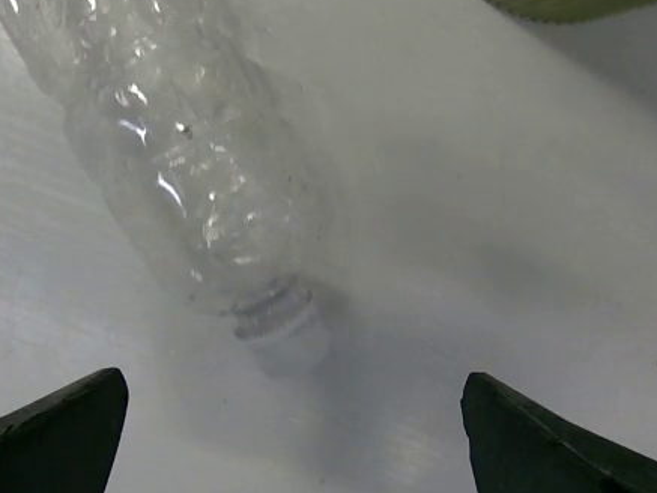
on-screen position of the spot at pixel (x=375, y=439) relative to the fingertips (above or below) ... Below.
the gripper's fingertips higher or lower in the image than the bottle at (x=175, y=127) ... Lower.
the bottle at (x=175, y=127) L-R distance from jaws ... Left by 4.7 cm.
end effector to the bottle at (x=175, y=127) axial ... 11.2 cm.
